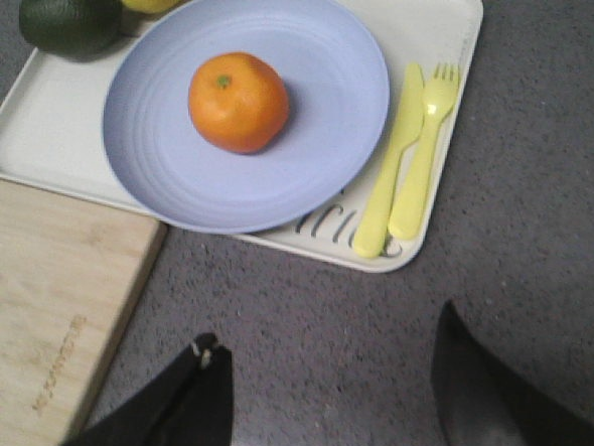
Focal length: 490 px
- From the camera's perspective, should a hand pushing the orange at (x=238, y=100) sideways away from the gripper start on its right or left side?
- right
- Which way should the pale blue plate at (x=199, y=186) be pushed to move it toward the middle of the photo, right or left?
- right
